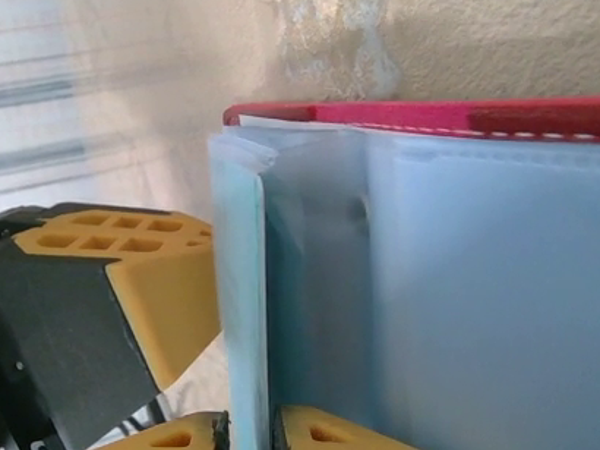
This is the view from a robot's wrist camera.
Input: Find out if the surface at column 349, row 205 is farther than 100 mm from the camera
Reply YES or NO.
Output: NO
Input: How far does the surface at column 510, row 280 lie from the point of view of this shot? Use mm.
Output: I'd say 66 mm.
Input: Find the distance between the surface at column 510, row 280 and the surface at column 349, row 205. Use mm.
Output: My estimate is 28 mm.
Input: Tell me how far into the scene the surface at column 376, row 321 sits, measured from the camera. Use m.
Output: It's 0.087 m away.
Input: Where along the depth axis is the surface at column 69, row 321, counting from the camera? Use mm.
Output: Approximately 137 mm.
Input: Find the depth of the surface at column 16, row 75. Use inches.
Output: It's 23.3 in away.
